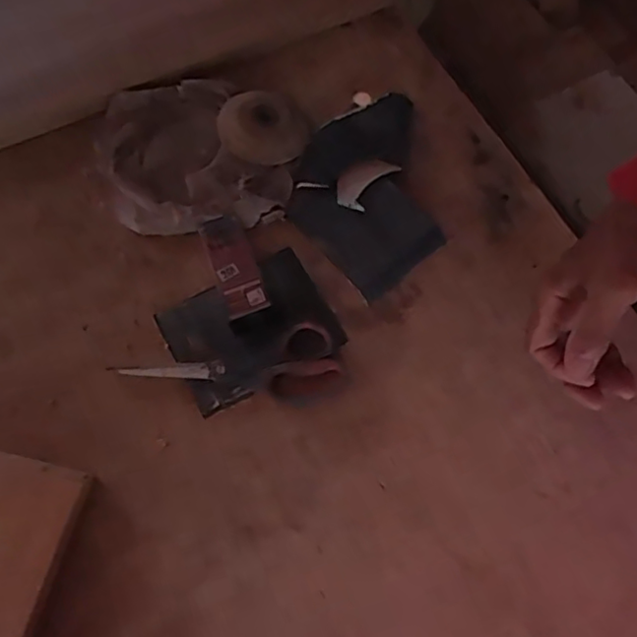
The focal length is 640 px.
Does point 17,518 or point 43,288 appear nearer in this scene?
point 17,518

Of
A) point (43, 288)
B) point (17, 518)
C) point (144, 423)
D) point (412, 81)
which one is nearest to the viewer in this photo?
point (17, 518)

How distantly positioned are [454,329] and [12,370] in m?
0.395

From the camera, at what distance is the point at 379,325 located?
57.1cm

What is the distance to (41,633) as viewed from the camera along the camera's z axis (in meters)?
0.477

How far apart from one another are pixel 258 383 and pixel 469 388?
0.182 meters

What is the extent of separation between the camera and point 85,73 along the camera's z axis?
2.124 feet

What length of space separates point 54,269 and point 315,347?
10.32 inches

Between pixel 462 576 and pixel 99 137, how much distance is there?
517 mm

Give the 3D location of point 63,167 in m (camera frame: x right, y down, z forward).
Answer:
(-0.251, -0.149, 0.634)

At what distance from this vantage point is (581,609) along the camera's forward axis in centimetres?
47.9

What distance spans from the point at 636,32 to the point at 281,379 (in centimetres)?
171.3

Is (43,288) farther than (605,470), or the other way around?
(43,288)

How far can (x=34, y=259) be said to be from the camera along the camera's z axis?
0.616 metres

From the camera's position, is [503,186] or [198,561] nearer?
[198,561]

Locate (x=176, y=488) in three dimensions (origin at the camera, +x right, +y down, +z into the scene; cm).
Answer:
(-11.6, 13.9, 52.2)

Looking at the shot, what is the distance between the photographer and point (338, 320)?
58.1 cm

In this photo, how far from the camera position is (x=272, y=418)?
0.537 meters

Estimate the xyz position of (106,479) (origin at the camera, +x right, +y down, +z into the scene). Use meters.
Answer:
(-0.171, 0.130, 0.518)

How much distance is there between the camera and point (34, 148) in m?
0.628

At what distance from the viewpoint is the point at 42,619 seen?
48.0 cm

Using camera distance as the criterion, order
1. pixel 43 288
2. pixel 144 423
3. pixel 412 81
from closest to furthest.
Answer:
1. pixel 144 423
2. pixel 43 288
3. pixel 412 81

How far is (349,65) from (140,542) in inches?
19.19
